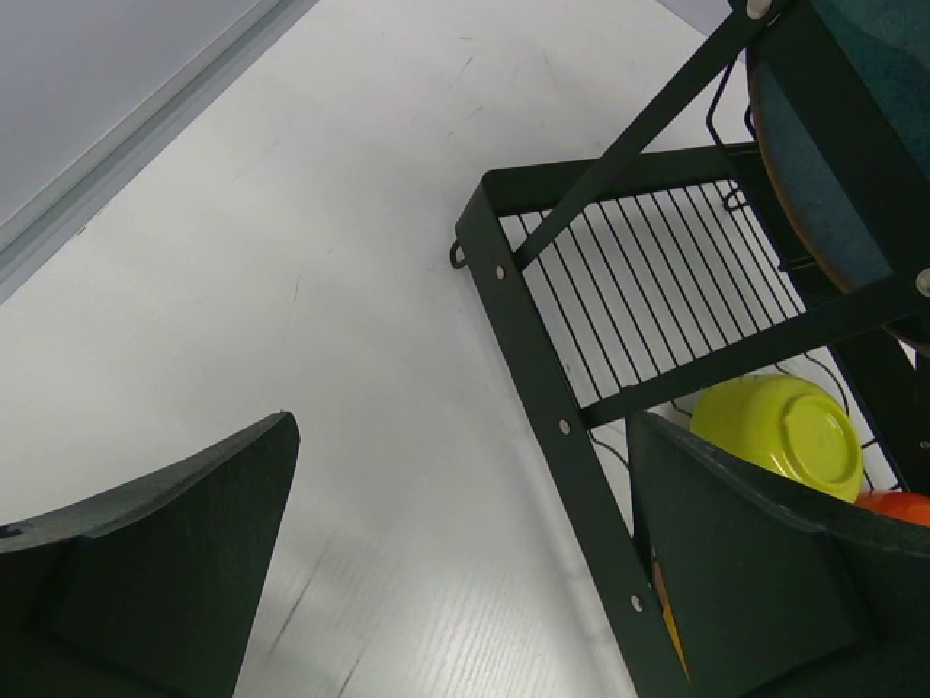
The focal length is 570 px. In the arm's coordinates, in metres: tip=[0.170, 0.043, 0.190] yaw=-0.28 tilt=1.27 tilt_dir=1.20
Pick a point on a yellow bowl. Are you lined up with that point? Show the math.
Yellow bowl: at (779, 422)
Where the gripper would land, going straight down: (362, 505)
Offset right in the picture ≈ 0.233 m
Offset up in the picture ≈ 0.049 m
Picture right, in the arm's axes = (cos(yaw), sin(yaw)) = (cos(-0.28), sin(-0.28)) = (0.961, -0.276)
Picture up, in the arm's axes = (-sin(yaw), cos(yaw)) = (0.276, 0.961)
Move = offset right × picture right + offset up × picture up = 0.233 × (0.961, -0.276) + 0.049 × (0.276, 0.961) = (0.237, -0.017) m
Goal = tip + move = (0.170, 0.043) + (0.237, -0.017) = (0.407, 0.026) m
Distance to move = √(0.237² + (-0.017)²) = 0.238 m
Lined up (within 0.02 m)? 0.238 ≥ 0.02, so no
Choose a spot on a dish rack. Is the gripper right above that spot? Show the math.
Dish rack: at (641, 277)
Where the gripper would land, going straight down: (362, 505)
Offset right in the picture ≈ 0.199 m
Offset up in the picture ≈ 0.178 m
Picture right, in the arm's axes = (cos(yaw), sin(yaw)) = (cos(-0.28), sin(-0.28)) = (0.961, -0.276)
Picture up, in the arm's axes = (-sin(yaw), cos(yaw)) = (0.276, 0.961)
Move = offset right × picture right + offset up × picture up = 0.199 × (0.961, -0.276) + 0.178 × (0.276, 0.961) = (0.240, 0.116) m
Goal = tip + move = (0.170, 0.043) + (0.240, 0.116) = (0.410, 0.159) m
Distance to move = √(0.240² + 0.116²) = 0.267 m
Lined up (within 0.02 m)? 0.267 ≥ 0.02, so no
